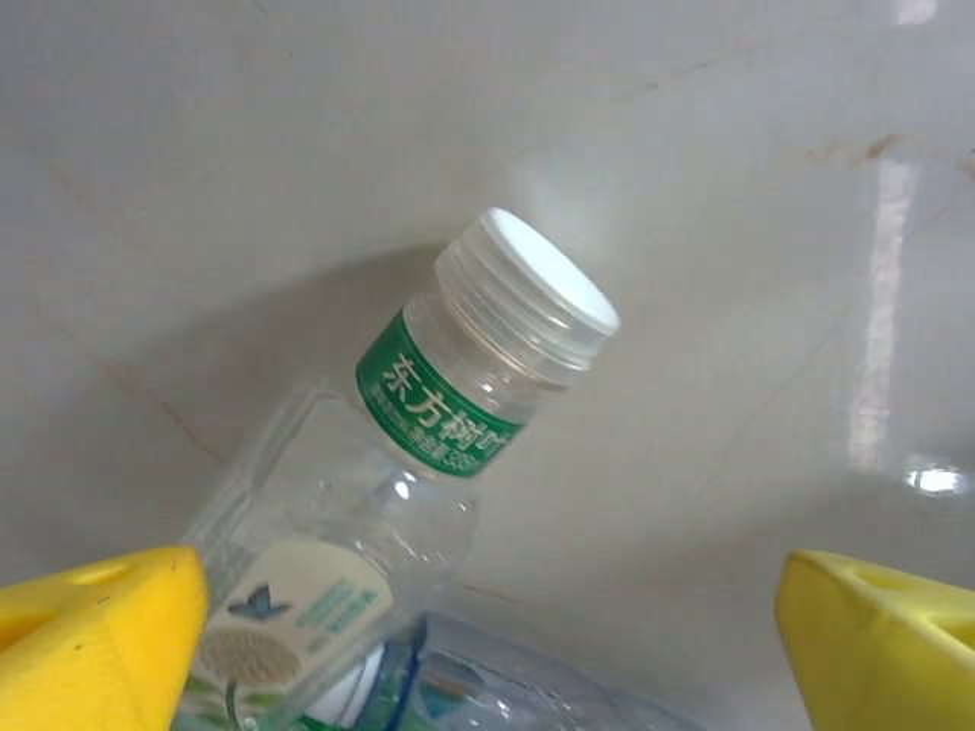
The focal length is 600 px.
Input: A bar sliding in from the right side of the image would reach which one last, the bottle at pixel (x=340, y=518) or the ribbed white cap at pixel (x=515, y=290)?
Output: The bottle.
Input: Which direction, right or left from the camera's perspective, does the bottle at pixel (x=340, y=518) travel if someone pushes it directly away from the ribbed white cap at pixel (x=515, y=290)?
Output: Left.
Input: In a Cartesian frame with y pointing up over the image, would subtracting the y of the bottle at pixel (x=340, y=518) from the y of the ribbed white cap at pixel (x=515, y=290) give a negative or positive number?
Output: Positive.
